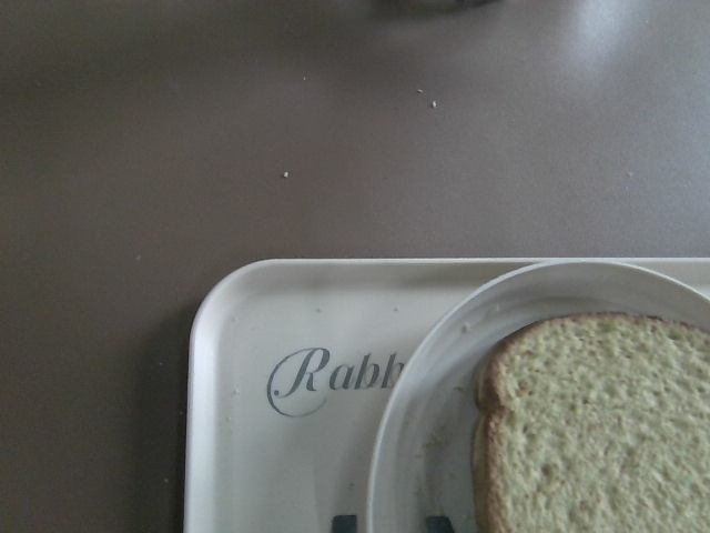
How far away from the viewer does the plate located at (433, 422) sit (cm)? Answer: Roughly 20.9 centimetres from the viewpoint.
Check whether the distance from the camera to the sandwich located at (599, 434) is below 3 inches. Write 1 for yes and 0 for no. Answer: 0
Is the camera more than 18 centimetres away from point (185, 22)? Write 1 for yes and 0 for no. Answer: 1
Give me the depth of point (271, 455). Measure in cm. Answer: Approximately 20.4 centimetres.
